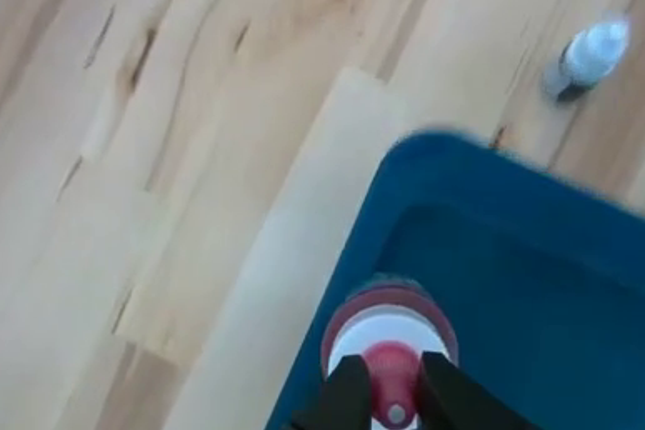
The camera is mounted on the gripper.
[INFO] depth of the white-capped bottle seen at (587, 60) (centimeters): 18.8
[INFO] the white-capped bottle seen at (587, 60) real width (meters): 0.017
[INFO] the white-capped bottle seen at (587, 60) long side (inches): 1.6
